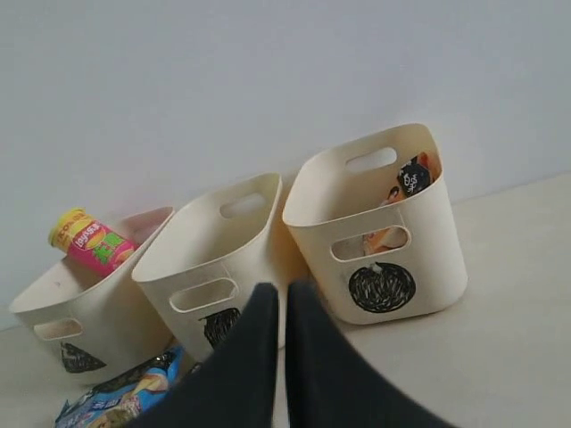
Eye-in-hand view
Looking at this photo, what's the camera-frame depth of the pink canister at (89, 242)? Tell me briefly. Depth: 65.7 centimeters.
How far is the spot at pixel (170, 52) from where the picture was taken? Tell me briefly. About 62.1 centimeters from the camera.
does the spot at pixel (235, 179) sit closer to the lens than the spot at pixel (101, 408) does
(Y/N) N
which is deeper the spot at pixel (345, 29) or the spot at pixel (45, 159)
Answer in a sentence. The spot at pixel (45, 159) is the more distant one.
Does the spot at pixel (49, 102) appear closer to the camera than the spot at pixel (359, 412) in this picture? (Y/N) N
